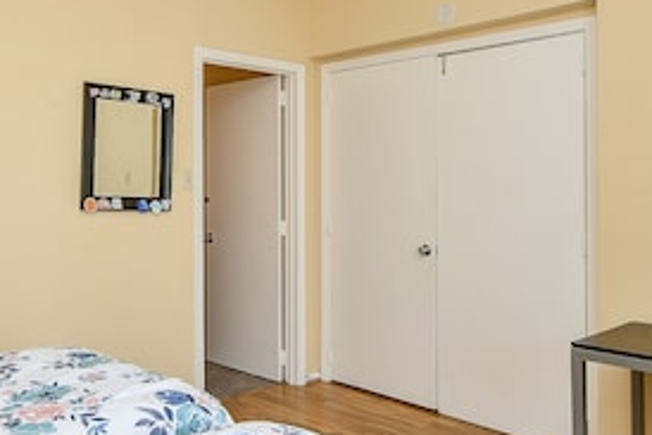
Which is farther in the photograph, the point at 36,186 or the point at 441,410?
the point at 441,410

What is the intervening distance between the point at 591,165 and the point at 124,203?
225 cm

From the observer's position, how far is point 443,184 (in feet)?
12.3

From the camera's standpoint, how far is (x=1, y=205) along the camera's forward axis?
2.93 metres

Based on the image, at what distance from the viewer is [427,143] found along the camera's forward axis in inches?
151

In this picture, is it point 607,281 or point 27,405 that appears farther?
point 607,281

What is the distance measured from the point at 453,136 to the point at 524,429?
1521 mm

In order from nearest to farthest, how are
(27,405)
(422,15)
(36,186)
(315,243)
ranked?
(27,405) → (36,186) → (422,15) → (315,243)

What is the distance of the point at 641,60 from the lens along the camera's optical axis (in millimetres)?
2978

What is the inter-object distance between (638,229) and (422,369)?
1458 mm

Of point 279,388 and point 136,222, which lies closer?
point 136,222

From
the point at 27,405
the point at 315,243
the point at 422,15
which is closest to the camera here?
the point at 27,405

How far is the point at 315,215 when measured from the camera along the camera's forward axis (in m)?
4.37

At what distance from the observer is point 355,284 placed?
4269 millimetres

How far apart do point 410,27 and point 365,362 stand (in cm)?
202

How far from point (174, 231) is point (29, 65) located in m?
1.15

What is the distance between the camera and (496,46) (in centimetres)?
351

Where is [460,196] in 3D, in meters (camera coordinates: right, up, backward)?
(0.70, 0.13, -3.69)

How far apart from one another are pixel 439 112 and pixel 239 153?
1.46 metres

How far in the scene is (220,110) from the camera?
4.69 metres

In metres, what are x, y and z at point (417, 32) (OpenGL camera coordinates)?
(0.49, 1.03, -3.72)

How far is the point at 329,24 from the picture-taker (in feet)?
13.6

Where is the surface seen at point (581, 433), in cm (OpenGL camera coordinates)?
(91, -77, -260)
